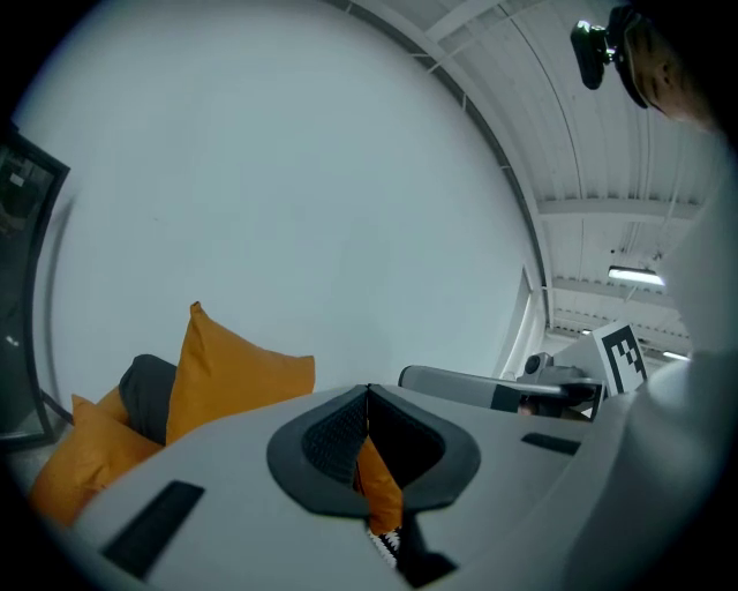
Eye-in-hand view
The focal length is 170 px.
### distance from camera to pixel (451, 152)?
0.791 m

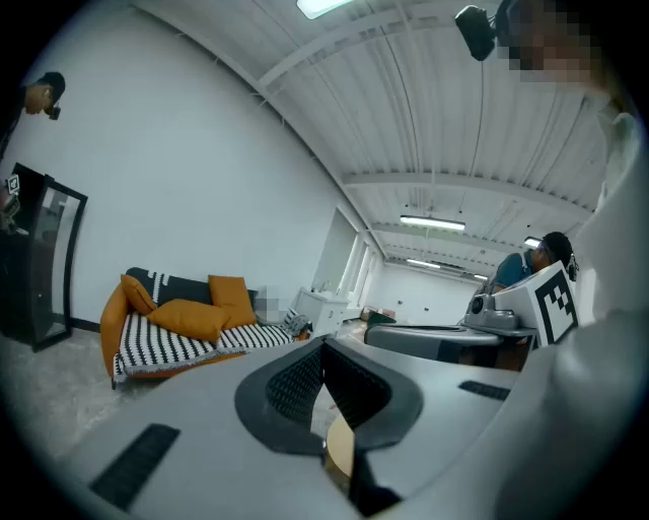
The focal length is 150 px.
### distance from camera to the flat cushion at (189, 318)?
0.780 m

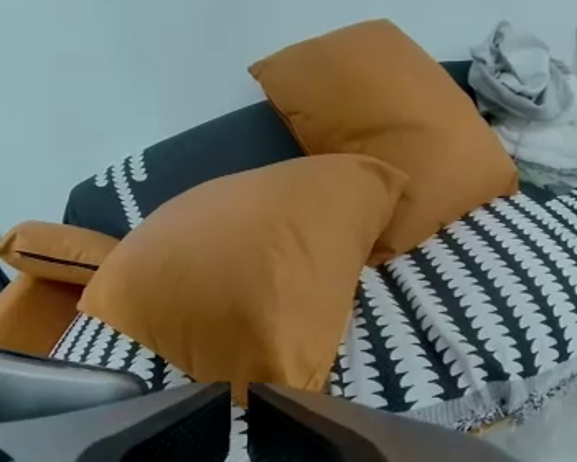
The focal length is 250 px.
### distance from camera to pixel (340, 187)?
0.284 m

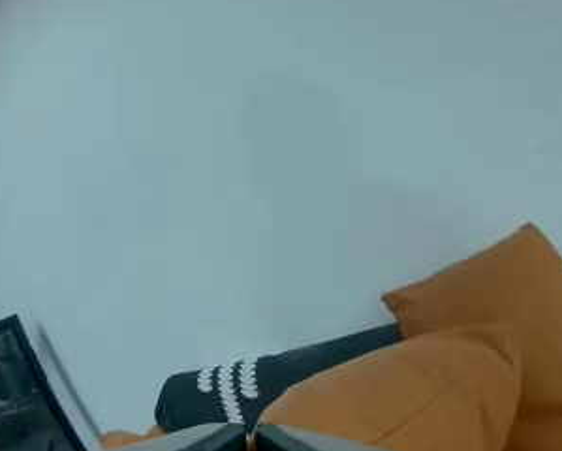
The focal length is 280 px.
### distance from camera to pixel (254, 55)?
0.654 m

